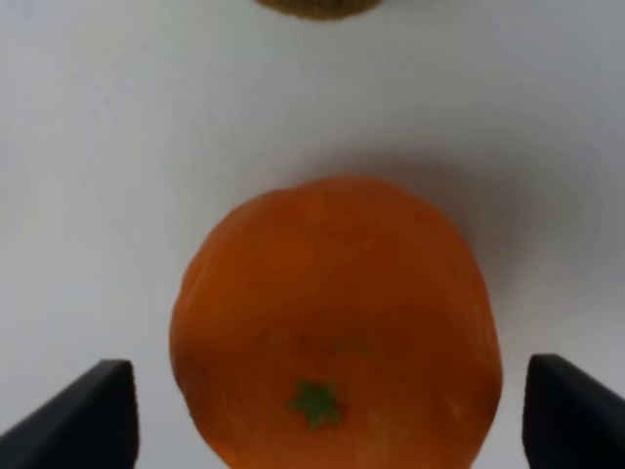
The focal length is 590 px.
How far into the scene is the spot at (44, 375), counting from the camera?
A. 199 mm
B. 911 mm
C. 1950 mm
D. 425 mm
A
Verify: the spot at (488, 242) has smaller depth from the camera than the orange near (337, 323).
A. Yes
B. No
B
camera to the spot at (62, 282) distance pls
A. 1827 mm
B. 395 mm
C. 850 mm
D. 184 mm
D
the depth at the spot at (468, 216)?
A. 387 mm
B. 157 mm
C. 608 mm
D. 246 mm
B
what's the real distance the spot at (29, 61) to the orange near (337, 323)
A. 110 mm
B. 65 mm
A
